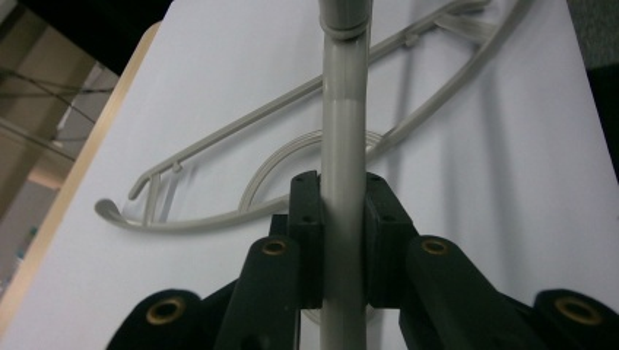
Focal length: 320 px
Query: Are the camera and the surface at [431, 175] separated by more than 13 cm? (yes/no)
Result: Yes.
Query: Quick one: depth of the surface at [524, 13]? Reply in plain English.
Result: Depth: 22.2 cm.
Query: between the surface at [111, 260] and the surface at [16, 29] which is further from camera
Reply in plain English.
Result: That's the surface at [16, 29].
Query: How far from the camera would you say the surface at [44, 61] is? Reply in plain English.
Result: Estimated at 140.4 cm.
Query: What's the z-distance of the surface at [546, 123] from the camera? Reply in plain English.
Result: 18.2 cm, roughly.
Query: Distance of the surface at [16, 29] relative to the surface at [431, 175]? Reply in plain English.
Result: Roughly 182.9 cm in a straight line.
